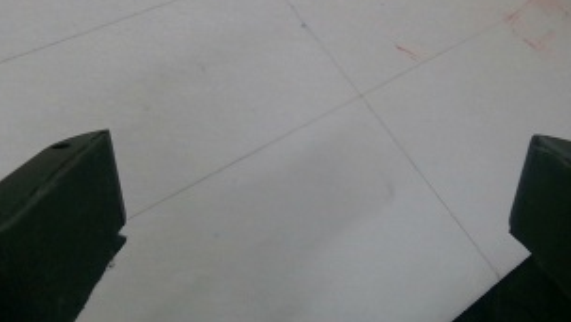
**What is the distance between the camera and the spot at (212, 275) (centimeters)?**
That's 16.0 centimetres.

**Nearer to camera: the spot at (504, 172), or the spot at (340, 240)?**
The spot at (340, 240) is nearer the lens.

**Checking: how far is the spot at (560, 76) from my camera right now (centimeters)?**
Roughly 23.5 centimetres from the viewpoint.

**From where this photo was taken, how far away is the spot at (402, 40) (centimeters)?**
It's 22.7 centimetres away.

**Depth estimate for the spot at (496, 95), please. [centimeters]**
About 22.2 centimetres from the camera.

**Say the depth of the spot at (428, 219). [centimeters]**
Looks like 18.5 centimetres.

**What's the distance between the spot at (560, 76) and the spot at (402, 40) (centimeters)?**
Close to 9.6 centimetres.

